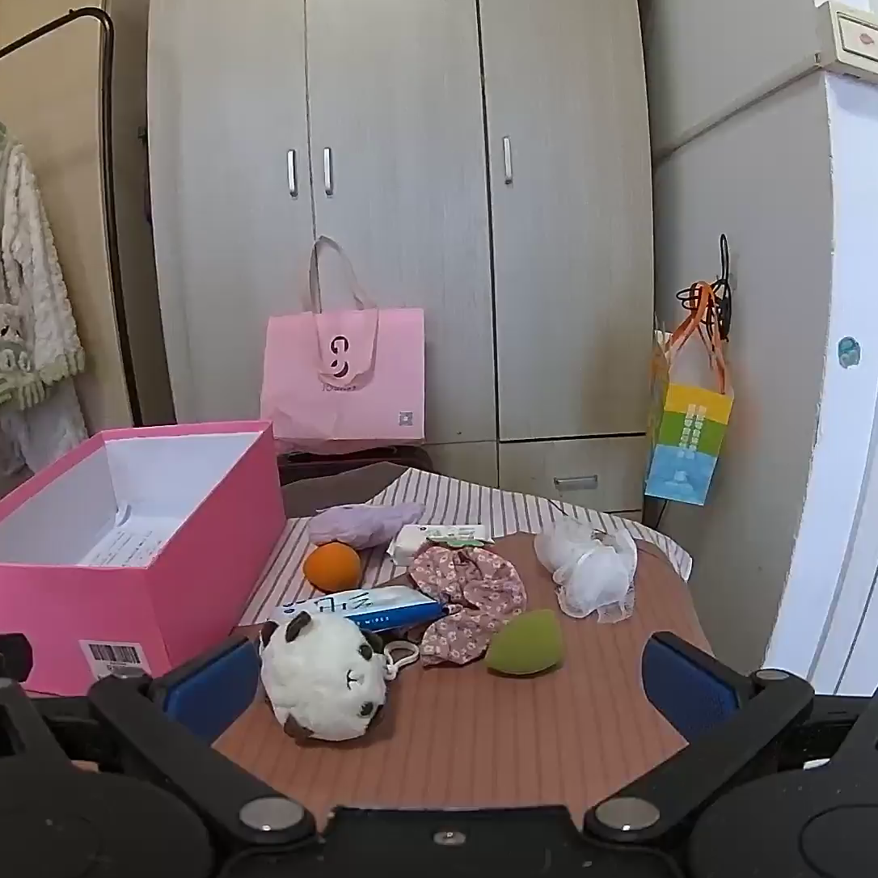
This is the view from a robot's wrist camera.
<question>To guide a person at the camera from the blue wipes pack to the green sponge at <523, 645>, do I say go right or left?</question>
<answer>right</answer>
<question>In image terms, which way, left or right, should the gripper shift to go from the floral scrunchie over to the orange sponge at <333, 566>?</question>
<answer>left</answer>
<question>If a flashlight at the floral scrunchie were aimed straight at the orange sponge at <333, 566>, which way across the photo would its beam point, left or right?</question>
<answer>left</answer>
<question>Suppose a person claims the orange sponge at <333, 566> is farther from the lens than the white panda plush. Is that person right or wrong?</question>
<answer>right</answer>
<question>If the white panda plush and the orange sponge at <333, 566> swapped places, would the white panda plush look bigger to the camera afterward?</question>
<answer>no</answer>
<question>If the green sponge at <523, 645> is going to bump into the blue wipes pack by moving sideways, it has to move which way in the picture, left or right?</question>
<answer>left</answer>
